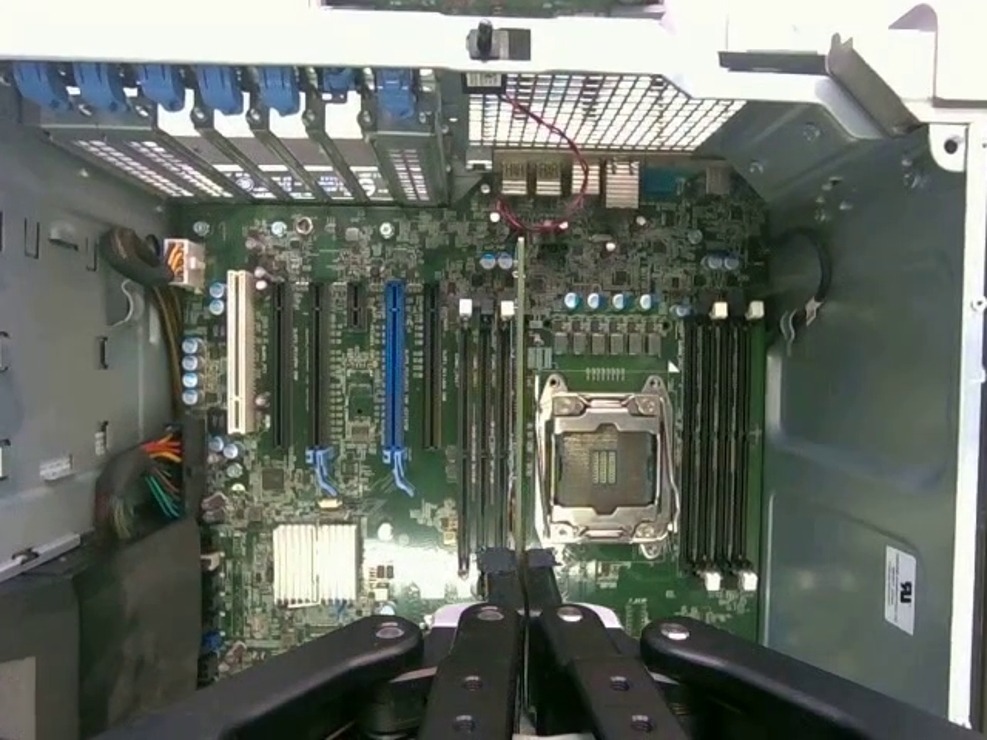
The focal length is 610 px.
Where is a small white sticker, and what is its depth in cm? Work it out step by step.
Pixel: (899, 585)
Edge pixels: (899, 627), (901, 549)
Span in pixels = √((901 − 899)² + (627 − 549)²) = 78 px
Physical span ≈ 3.1 cm
Depth = focal length × physical span ÷ span in pixels = 610 × 3.1 ÷ 78 = 24.2 cm
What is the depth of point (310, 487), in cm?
33.3
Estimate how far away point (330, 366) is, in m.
0.331
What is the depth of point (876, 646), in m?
0.245
